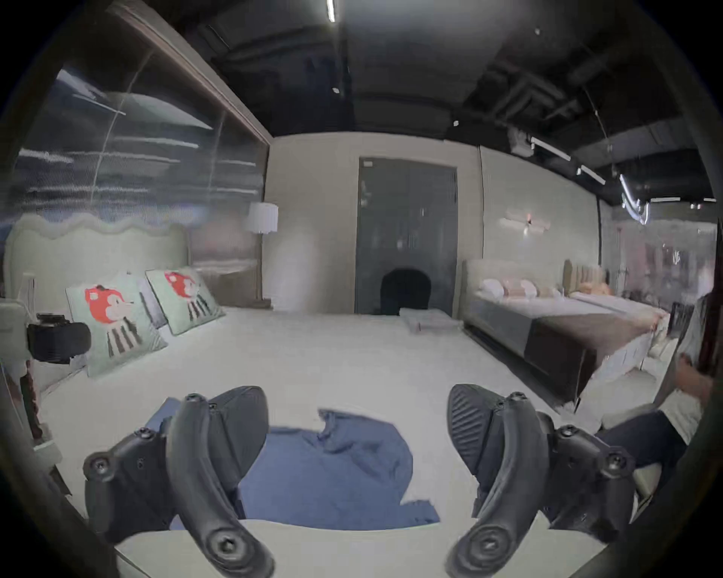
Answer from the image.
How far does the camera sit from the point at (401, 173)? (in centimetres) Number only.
271.2
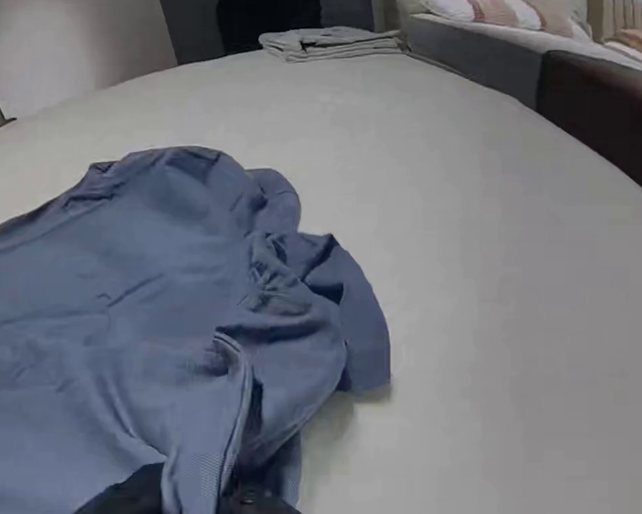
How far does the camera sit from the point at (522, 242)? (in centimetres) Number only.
27.8
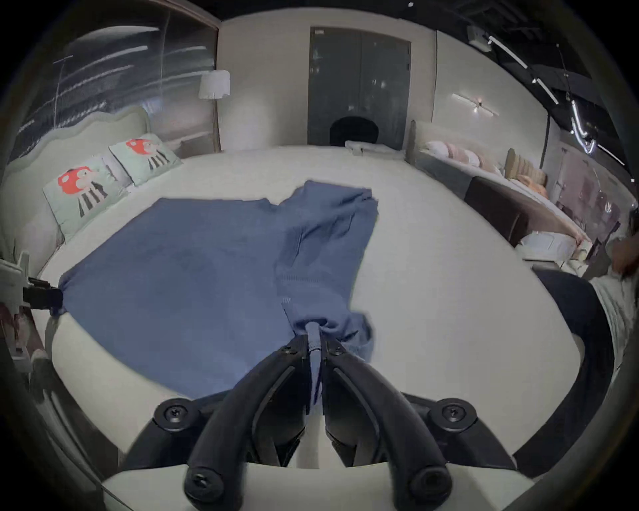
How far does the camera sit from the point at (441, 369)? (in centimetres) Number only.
13.1
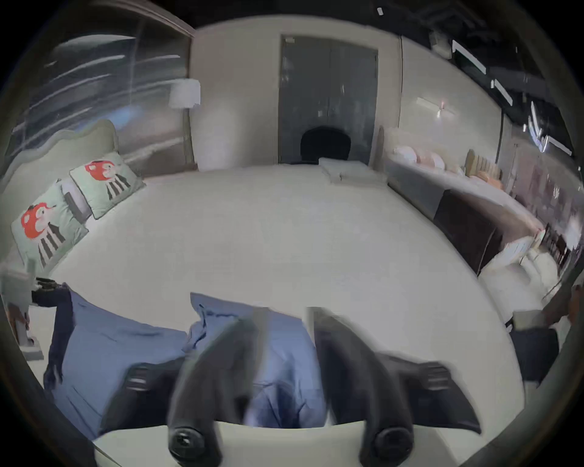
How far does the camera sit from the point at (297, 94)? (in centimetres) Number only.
189.1
